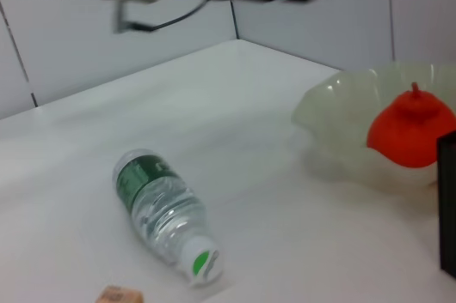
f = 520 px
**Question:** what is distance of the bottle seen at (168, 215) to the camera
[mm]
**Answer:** About 440 mm.

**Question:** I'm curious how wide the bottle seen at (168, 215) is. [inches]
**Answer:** Roughly 2.3 in.

